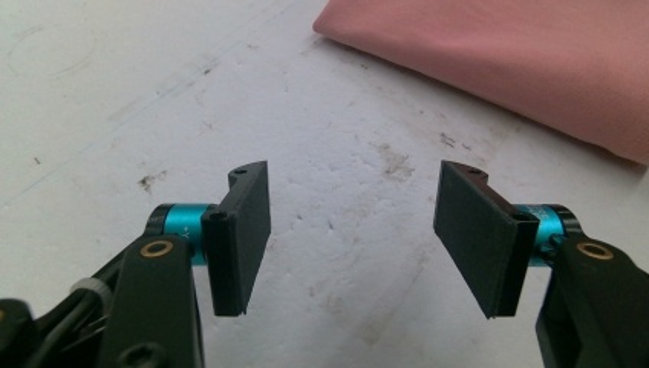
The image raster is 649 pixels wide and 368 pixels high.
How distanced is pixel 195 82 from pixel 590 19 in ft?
0.682

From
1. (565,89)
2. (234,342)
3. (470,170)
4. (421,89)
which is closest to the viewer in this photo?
(470,170)

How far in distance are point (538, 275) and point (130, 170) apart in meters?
0.184

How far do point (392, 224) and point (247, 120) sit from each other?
0.091 m

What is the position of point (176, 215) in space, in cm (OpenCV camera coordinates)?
(-3.7, 0.8, 8.2)

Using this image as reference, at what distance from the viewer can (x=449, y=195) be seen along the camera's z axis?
3.98 inches

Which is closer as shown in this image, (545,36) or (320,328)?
(320,328)

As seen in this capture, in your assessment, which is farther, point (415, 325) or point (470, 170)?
point (415, 325)

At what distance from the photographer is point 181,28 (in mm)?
214

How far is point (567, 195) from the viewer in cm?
15.0

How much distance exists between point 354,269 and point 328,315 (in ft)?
0.067

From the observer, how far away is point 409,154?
16.3cm

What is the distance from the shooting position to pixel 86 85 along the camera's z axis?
18.8 cm

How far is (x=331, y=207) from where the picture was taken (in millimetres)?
148

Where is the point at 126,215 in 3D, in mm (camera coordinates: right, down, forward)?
(-88, 14, 146)

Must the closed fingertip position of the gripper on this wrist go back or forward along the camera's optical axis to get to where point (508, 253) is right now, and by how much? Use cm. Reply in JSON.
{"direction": "back", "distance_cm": 3.8}

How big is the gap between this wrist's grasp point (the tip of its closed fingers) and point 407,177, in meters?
0.053

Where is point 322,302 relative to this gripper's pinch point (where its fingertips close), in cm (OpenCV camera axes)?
(-1.1, 4.4, 1.6)

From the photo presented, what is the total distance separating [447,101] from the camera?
0.180 metres

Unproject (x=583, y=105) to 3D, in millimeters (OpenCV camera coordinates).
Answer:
(118, -36, 150)

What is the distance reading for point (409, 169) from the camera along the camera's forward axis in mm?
158

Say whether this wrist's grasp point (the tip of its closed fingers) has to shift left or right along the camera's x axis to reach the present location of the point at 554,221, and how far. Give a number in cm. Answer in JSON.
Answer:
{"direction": "right", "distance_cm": 4.6}

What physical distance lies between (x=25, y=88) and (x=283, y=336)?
7.90 inches

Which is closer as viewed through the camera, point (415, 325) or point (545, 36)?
point (415, 325)

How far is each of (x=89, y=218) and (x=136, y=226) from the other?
0.074 feet

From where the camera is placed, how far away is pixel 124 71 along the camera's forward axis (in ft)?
0.635

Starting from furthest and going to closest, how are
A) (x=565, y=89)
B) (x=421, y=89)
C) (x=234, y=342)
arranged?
(x=421, y=89), (x=565, y=89), (x=234, y=342)
